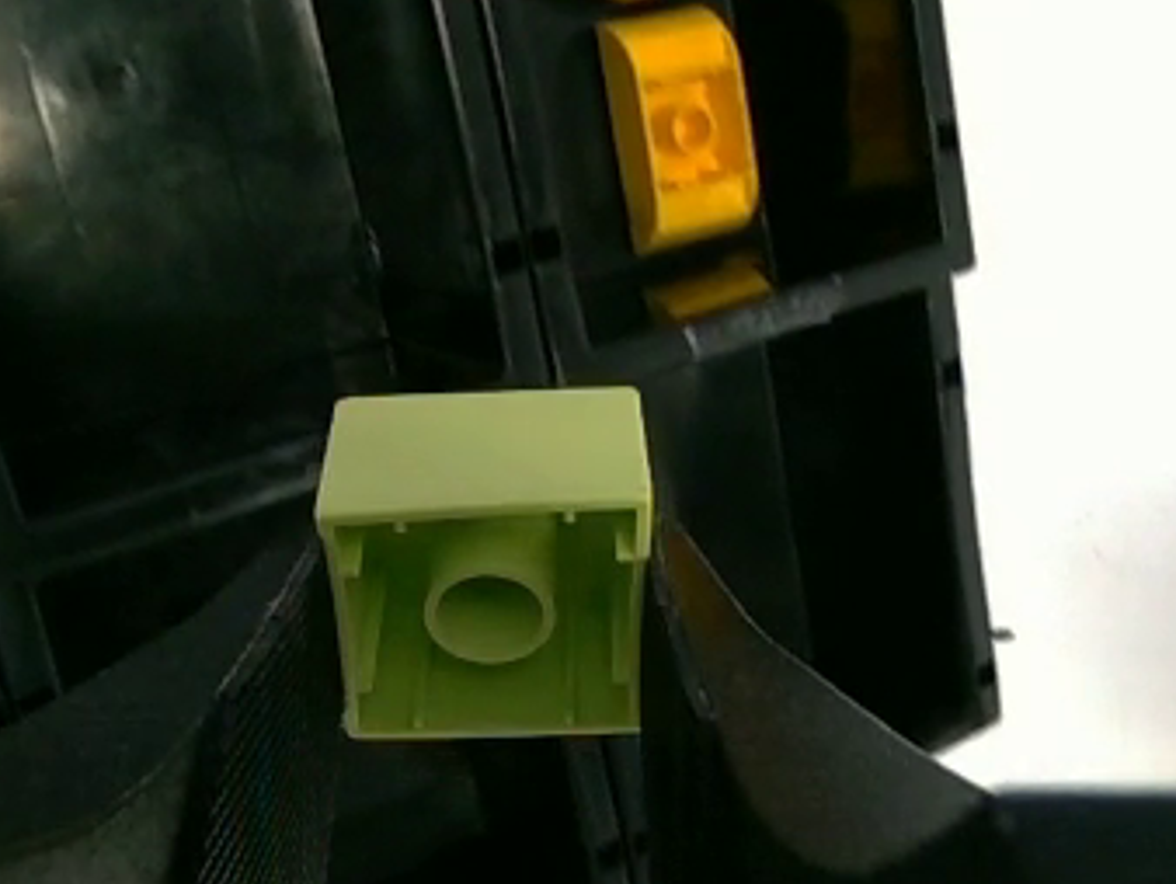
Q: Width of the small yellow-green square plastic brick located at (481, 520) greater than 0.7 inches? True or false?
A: true
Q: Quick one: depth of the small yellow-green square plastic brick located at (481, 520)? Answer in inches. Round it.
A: 5 inches
